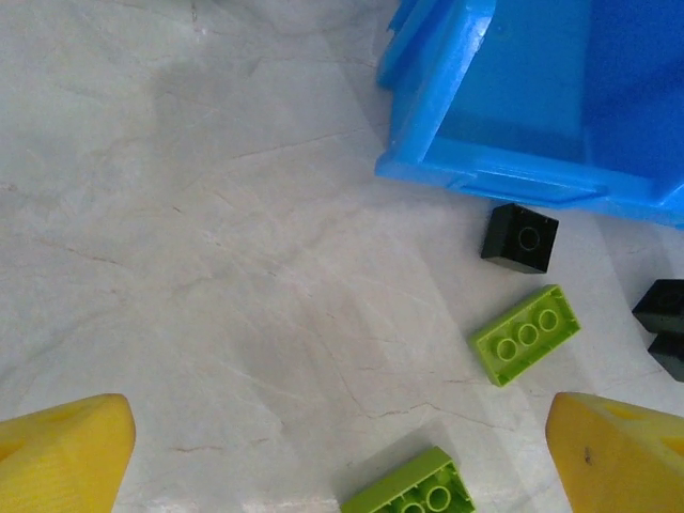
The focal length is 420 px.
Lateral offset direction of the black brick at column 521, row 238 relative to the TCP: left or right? right
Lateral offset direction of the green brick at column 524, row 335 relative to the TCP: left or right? right
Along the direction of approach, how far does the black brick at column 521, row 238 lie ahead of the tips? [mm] about 147 millimeters
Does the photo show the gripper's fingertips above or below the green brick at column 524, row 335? below
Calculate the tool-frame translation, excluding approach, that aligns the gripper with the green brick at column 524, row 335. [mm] right: 112 millimeters / down: 78 millimeters
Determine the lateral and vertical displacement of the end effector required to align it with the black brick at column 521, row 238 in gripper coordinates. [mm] right: 103 millimeters / down: 21 millimeters
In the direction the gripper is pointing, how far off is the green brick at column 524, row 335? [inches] about 5.3 inches
